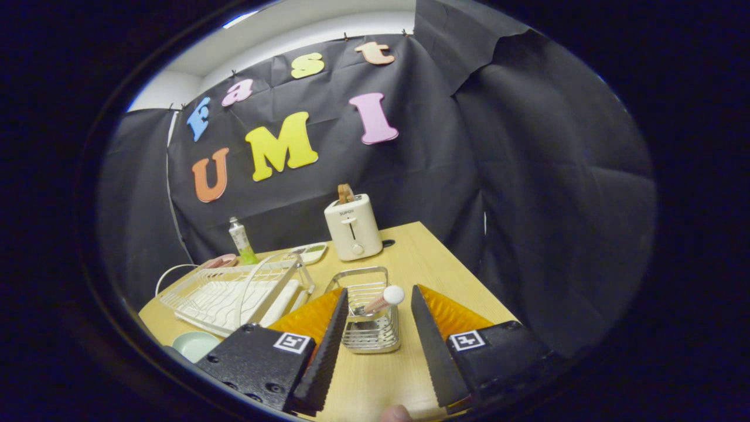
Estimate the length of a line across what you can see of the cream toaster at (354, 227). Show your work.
True span ≈ 11.8 cm
Endpoints: (330, 235), (375, 222)
Span in the image = √((375 - 330)² + (235 - 222)²) = 47 px
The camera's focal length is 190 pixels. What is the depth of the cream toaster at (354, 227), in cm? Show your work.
Depth = focal length × true span / span in the image = 190 × 11.8 / 47 = 47.7 cm
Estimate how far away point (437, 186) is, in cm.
80.0
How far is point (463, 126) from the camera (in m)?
0.744
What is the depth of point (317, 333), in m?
0.079
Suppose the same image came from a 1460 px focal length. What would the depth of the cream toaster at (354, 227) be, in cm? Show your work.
Depth = focal length × true span / span in the image = 1460 × 11.8 / 47 = 366.6 cm
